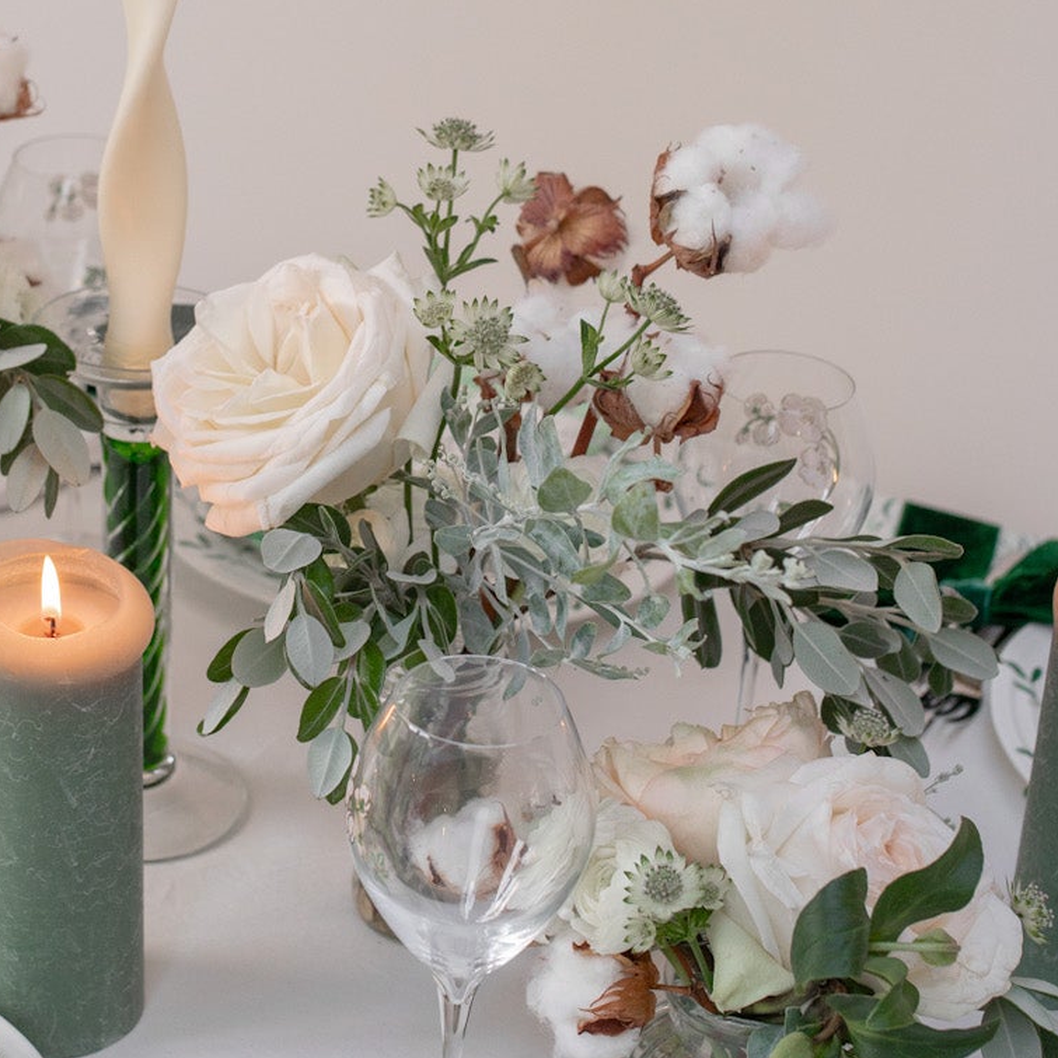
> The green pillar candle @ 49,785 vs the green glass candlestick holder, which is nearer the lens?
the green pillar candle
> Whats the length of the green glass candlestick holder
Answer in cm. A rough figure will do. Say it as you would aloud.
twenty-two centimetres
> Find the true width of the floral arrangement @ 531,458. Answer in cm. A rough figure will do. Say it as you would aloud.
twenty-nine centimetres
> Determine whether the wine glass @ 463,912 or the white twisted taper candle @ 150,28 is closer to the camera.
the wine glass
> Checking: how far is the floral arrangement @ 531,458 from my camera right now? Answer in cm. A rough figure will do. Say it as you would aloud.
ninety-one centimetres
